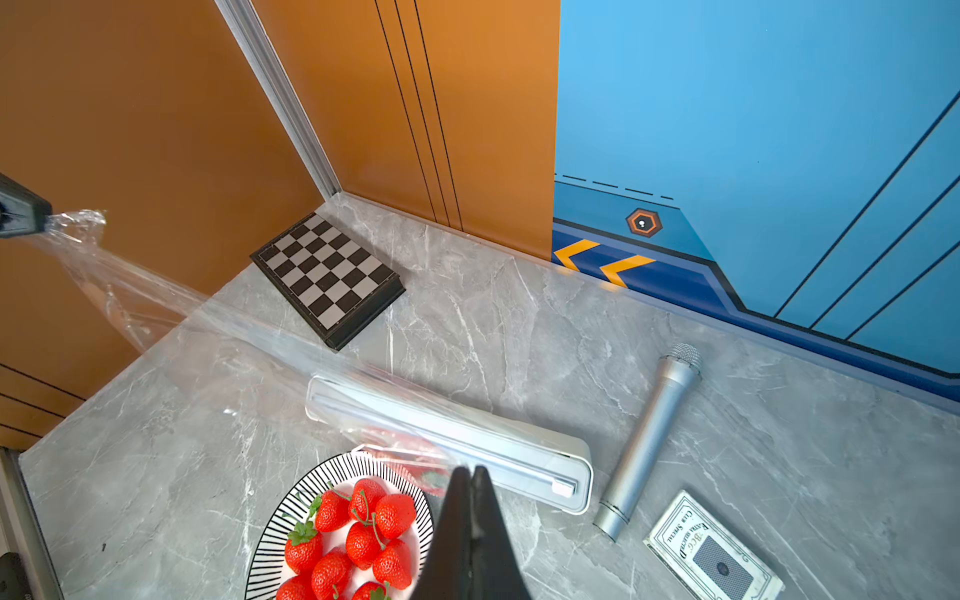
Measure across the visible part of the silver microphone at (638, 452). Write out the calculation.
Real span: about 23.2 cm
Edge pixels: (601, 529), (690, 345)
Apparent span = sqrt((690 - 601)^2 + (529 - 345)^2) = 204 px
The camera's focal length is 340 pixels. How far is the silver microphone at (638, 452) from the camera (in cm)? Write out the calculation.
Distance from the camera = focal length * real span / apparent span = 340 * 23.2 / 204 = 38.7 cm
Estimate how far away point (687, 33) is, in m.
0.322
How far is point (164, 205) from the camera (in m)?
0.624
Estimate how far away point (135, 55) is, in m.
0.537
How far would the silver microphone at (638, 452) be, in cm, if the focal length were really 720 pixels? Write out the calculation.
Distance from the camera = focal length * real span / apparent span = 720 * 23.2 / 204 = 81.9 cm
